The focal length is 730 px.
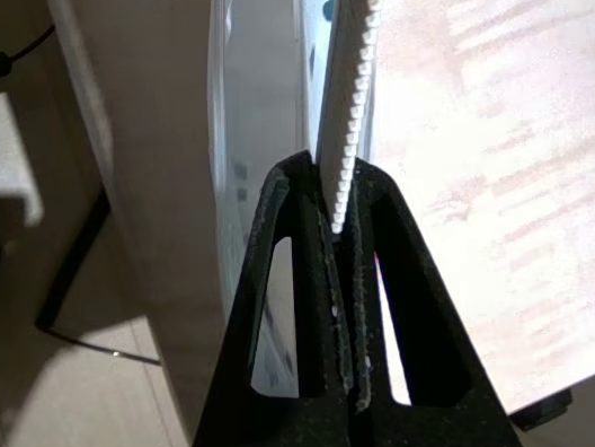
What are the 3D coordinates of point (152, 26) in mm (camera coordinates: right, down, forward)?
(-50, -68, 247)

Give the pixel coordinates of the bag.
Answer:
(256, 54)

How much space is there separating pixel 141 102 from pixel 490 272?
0.149 meters

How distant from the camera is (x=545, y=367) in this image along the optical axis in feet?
0.985

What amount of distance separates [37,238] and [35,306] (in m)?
0.089

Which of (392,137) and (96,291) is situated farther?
(96,291)

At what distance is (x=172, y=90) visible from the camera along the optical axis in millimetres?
251

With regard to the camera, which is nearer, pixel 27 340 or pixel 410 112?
pixel 410 112

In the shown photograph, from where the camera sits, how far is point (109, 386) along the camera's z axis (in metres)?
0.986

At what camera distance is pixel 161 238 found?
0.263 metres

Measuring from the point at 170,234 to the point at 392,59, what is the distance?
0.105m

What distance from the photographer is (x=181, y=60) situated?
0.819 ft

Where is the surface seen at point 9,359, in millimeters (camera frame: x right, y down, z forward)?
(-377, 177, 939)

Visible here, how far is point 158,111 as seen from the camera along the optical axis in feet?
0.828

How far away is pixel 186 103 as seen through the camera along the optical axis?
9.91 inches

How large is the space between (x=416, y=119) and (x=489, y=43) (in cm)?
4.4

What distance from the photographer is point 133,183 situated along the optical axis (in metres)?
0.261
